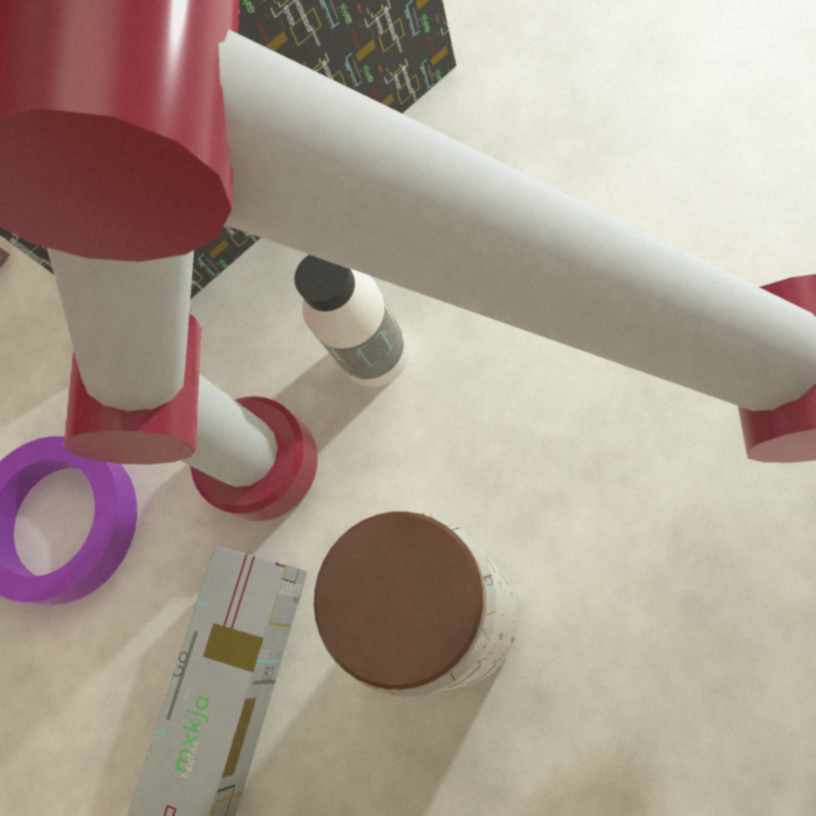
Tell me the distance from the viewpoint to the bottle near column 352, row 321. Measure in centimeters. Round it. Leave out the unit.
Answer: 43
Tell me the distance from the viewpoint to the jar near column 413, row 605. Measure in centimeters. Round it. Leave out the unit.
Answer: 32
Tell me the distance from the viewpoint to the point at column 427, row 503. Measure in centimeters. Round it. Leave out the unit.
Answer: 48
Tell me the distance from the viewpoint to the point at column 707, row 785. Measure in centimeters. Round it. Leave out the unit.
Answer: 40
